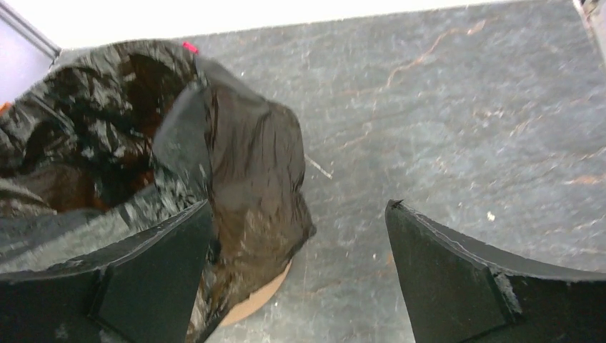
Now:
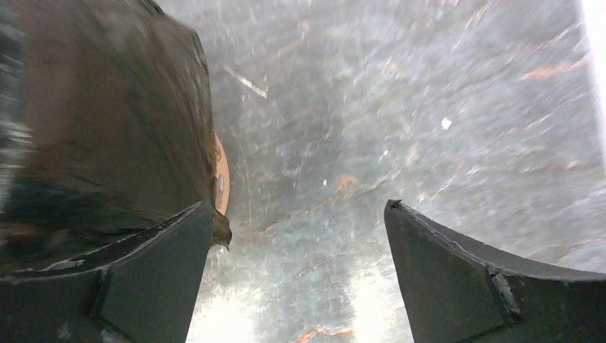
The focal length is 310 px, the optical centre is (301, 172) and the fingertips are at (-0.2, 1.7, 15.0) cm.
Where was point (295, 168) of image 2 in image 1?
[349, 240]
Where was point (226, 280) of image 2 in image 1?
[275, 333]
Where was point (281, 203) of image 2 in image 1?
[333, 269]
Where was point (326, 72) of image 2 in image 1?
[384, 163]
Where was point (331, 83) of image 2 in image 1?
[387, 172]
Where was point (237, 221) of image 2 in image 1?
[293, 280]
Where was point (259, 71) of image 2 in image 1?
[328, 157]
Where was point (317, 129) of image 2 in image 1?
[371, 209]
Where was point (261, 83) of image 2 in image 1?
[328, 167]
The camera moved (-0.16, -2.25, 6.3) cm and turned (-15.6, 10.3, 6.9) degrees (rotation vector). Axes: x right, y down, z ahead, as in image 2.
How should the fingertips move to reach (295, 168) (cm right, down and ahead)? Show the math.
Match in image 1: (349, 240)
Lens distortion: small
Corrected for the turn = (349, 240) rotated by (15.6, -10.3, -6.9) degrees = (295, 151)
Shift in y = 151 - 168 = -17 px
Pixels from centre = 151 - 172 = -21 px
Depth = (focal length × move down - pixels from centre × move ahead) / shift = (310 × (-2.25) - (-21) × 6.3) / (-17) = (-697.5 - (-132.3)) / (-17) = -565.2 / (-17) = 33.2 cm
Right of the camera = (x - centre x) × depth / focal length = (295 - 301) × 33.2 / 310 = -0.6 cm
Down from the camera = (y - centre y) × depth / focal length = (168 - 172) × 33.2 / 310 = -0.4 cm
Offset = (right, down, depth) - fingertips = (-0.6, -0.4, 33.2) - (-0.2, 1.7, 15.0) = (-0.4, -2.1, 18.2) cm
Between the fingers? no
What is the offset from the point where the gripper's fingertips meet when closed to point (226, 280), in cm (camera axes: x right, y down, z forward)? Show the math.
Match in image 1: (275, 333)
Lens distortion: small
Corrected for the turn = (275, 333) rotated by (15.6, -10.3, -6.9) degrees = (236, 245)
Shift in y = 245 - 280 = -35 px
Pixels from centre = 245 - 172 = 73 px
Depth = (focal length × move down - pixels from centre × move ahead) / shift = (310 × (-2.25) - 73 × 6.3) / (-35) = (-697.5 - 459.9) / (-35) = -1157.4 / (-35) = 33.1 cm
Right of the camera = (x - centre x) × depth / focal length = (226 - 301) × 33.1 / 310 = -8.0 cm
Down from the camera = (y - centre y) × depth / focal length = (280 - 172) × 33.1 / 310 = 11.5 cm
Offset = (right, down, depth) - fingertips = (-8.0, 11.5, 33.1) - (-0.2, 1.7, 15.0) = (-7.8, 9.8, 18.1) cm
Between the fingers? no
